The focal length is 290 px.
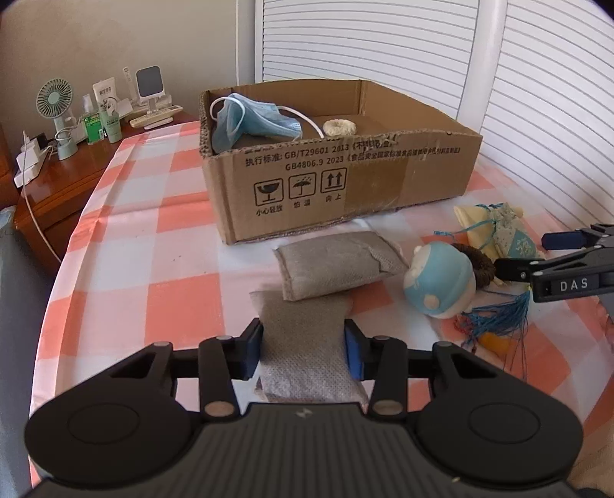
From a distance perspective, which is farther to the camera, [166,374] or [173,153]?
[173,153]

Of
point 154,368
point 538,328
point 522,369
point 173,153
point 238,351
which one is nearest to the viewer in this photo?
point 154,368

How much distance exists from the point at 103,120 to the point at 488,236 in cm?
73.2

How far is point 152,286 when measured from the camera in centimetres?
18.8

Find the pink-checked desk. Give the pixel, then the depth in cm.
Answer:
[161,245], 21.7 cm

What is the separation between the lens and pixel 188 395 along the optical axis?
136 mm

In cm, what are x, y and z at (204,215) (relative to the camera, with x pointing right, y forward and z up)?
(-8.9, 24.4, 3.7)

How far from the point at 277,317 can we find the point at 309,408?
0.294 ft

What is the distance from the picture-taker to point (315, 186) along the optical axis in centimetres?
20.2

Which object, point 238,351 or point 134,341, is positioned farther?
point 134,341

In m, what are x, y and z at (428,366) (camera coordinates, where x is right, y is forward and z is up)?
(0.044, 0.089, -0.039)

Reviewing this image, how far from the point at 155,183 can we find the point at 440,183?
29.9cm

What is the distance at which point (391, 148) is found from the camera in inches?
7.87

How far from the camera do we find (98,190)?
0.921 ft

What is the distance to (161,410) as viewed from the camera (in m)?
0.054

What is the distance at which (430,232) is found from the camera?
0.239 metres

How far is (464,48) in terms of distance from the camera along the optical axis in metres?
0.361

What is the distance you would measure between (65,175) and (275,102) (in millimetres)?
472
